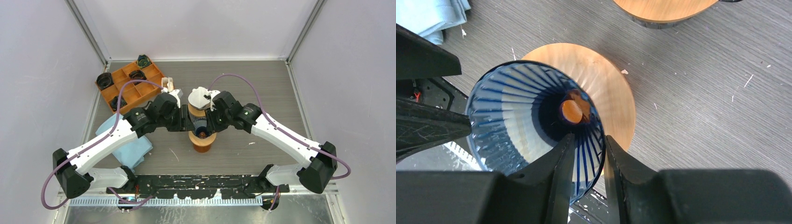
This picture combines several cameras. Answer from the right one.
gripper advance to level with the blue ribbed cone located at (512, 107):
19 millimeters
forward gap from fingertips along the gripper's pointing direction to the round wooden collar located at (606, 89):
32 millimeters
the round wooden collar located at (606, 89) left-right relation to gripper:
right
